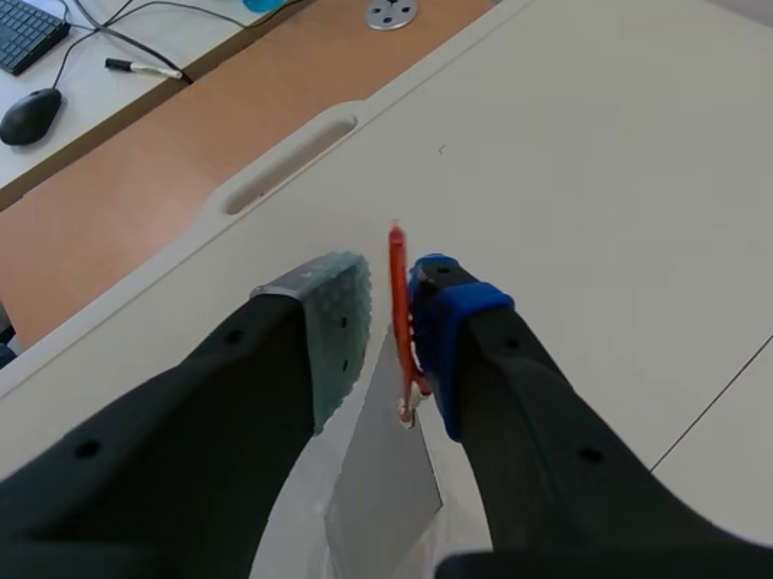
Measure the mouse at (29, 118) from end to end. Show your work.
True size ≈ 9.6 cm
Edge pixels: (5, 143), (56, 92)
Size in pixels = √((56 − 5)² + (143 − 92)²) = 72 px
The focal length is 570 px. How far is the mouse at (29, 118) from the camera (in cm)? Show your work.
Depth = focal length × true size ÷ size in pixels = 570 × 9.6 ÷ 72 = 76.0 cm
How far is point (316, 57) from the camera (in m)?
0.749
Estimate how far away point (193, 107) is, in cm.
73.9
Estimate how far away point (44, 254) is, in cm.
65.3
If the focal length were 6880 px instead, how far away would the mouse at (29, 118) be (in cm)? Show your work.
Depth = focal length × true size ÷ size in pixels = 6880 × 9.6 ÷ 72 = 917.3 cm
